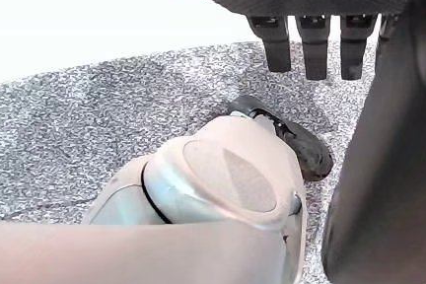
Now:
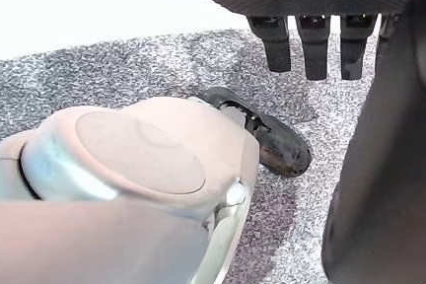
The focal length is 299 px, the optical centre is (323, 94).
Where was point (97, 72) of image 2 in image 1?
[136, 82]
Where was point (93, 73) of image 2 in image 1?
[132, 83]
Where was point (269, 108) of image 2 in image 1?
[293, 115]
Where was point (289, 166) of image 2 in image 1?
[312, 170]
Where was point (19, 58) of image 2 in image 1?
[64, 70]
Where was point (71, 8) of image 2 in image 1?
[112, 23]
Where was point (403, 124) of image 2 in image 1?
on the gripper
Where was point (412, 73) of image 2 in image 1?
on the gripper
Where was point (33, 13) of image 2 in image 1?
[77, 28]
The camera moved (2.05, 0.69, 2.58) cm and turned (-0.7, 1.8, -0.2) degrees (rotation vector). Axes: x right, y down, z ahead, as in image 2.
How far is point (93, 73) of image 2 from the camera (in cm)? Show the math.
In image 1: (132, 83)
Lens distortion: small
Without the rotation = (132, 83) rotated by (0.7, -1.8, 0.2) degrees = (118, 78)
Shift in x = 118 − 93 = 25 px
Pixels from centre = 118 − 323 = -205 px
Depth = (focal length × move right − pixels from centre × move ahead) ÷ shift = (299 × 2.05 − (-205) × 2.58) ÷ 25 = (612.95 − (-528.9)) ÷ 25 = 1141.85 ÷ 25 = 45.7 cm
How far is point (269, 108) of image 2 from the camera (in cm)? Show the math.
In image 1: (293, 115)
Lens distortion: small
Without the rotation = (293, 115) rotated by (0.7, -1.8, 0.2) degrees = (283, 111)
Shift in x = 283 − 269 = 14 px
Pixels from centre = 283 − 323 = -40 px
Depth = (focal length × move right − pixels from centre × move ahead) ÷ shift = (299 × 2.05 − (-40) × 2.58) ÷ 14 = (612.95 − (-103.2)) ÷ 14 = 716.15 ÷ 14 = 51.2 cm
